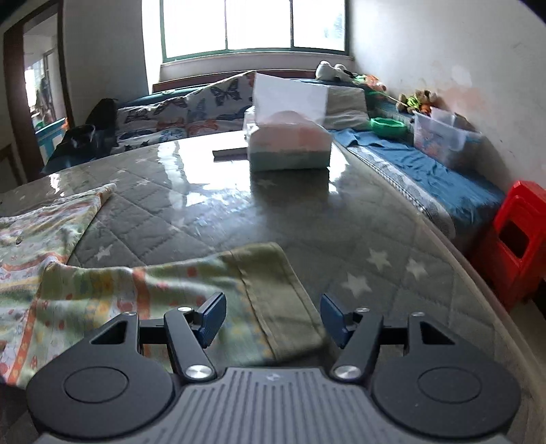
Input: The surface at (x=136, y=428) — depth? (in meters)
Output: 0.035 meters
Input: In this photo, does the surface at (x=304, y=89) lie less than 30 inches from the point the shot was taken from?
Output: yes
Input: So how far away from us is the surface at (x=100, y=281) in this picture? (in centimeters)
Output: 18.3 centimeters
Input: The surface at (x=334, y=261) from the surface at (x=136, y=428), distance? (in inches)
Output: 7.7 inches
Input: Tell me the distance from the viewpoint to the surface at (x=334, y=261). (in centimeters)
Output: 21.1 centimeters
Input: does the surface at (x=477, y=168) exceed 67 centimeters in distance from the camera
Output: yes
